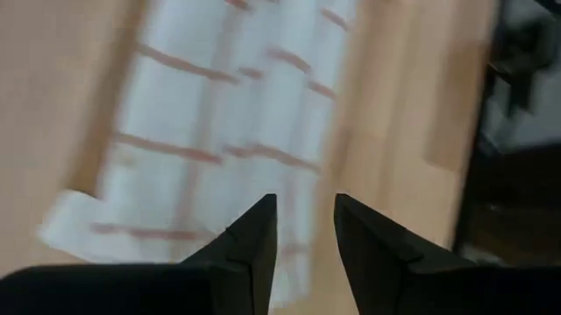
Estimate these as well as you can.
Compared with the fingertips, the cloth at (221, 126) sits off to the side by 57 mm to the left.
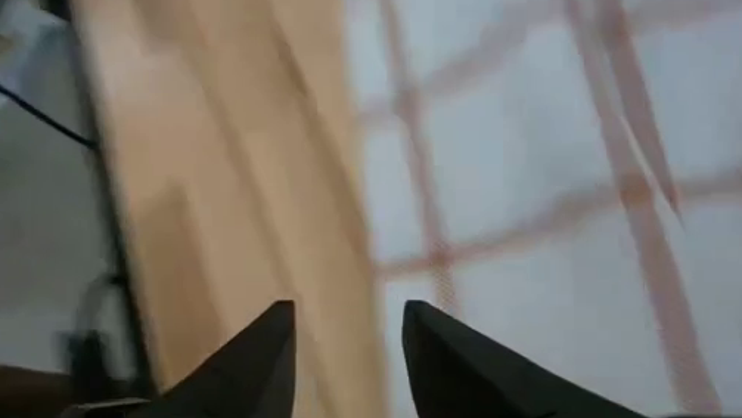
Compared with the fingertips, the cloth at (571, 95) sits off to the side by 72 mm to the right.
